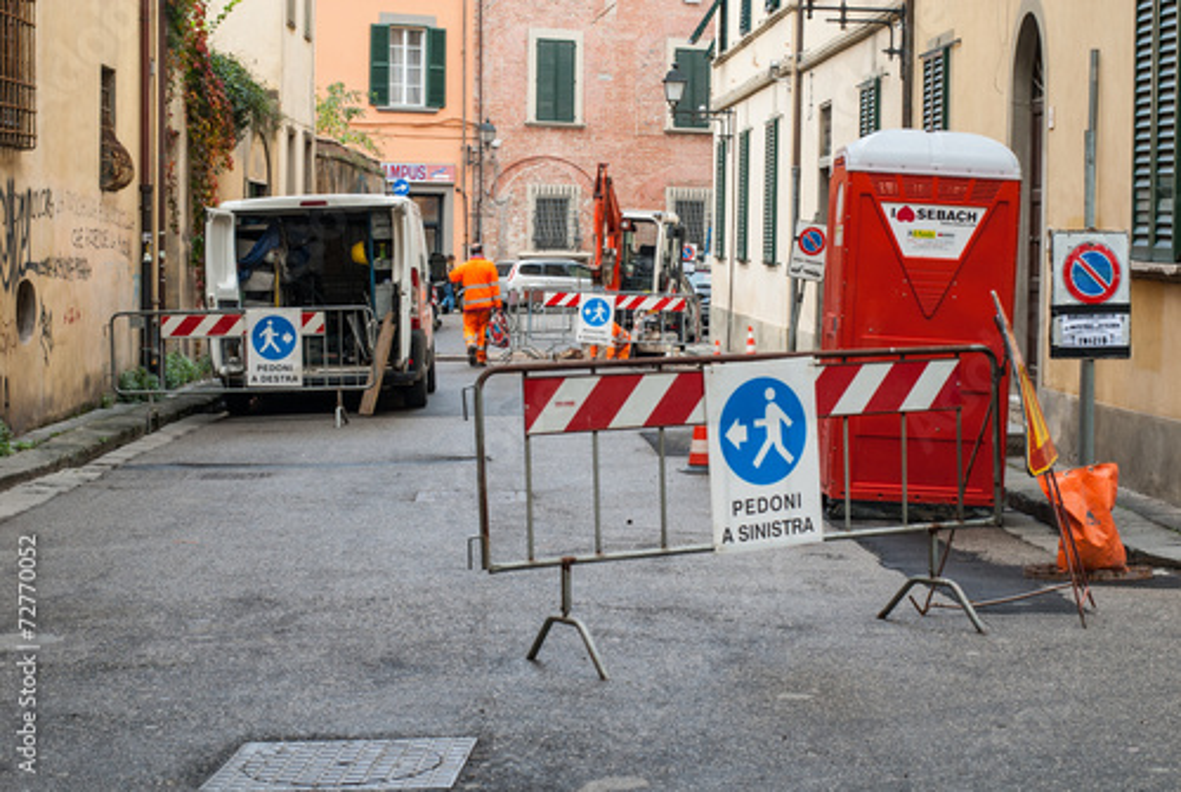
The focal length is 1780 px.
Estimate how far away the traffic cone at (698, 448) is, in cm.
1365.6
